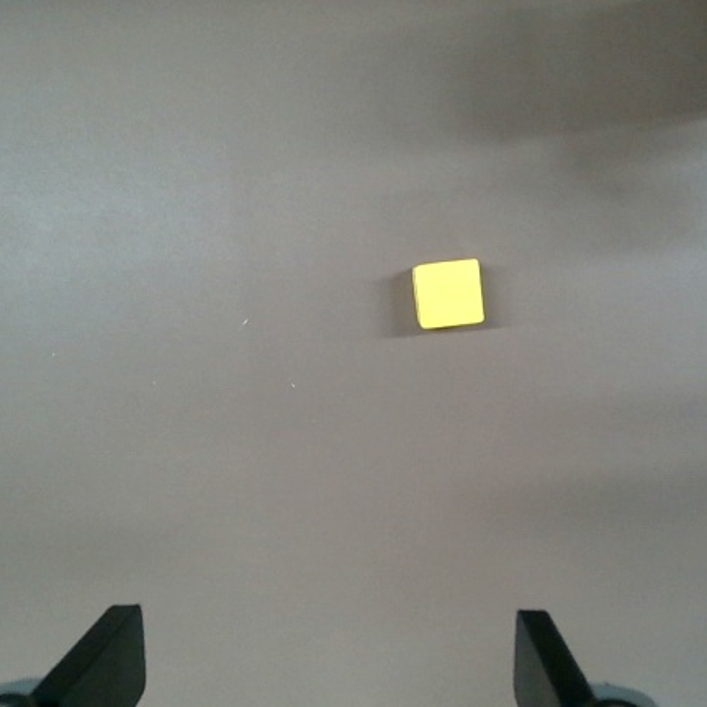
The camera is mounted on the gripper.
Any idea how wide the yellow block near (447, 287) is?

50 mm

